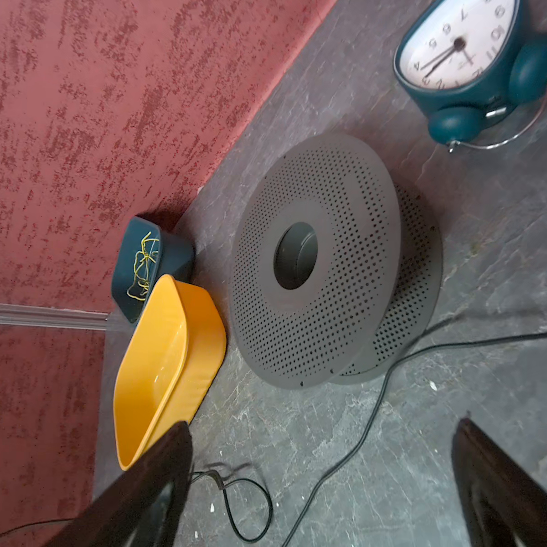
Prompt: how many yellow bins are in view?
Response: one

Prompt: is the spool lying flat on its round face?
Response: no, it's on its rim

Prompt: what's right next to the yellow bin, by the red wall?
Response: a dark teal container

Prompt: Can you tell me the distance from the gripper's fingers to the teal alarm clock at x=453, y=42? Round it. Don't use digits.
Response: Twenty-four centimetres.

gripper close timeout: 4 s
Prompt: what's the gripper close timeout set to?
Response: 4 s

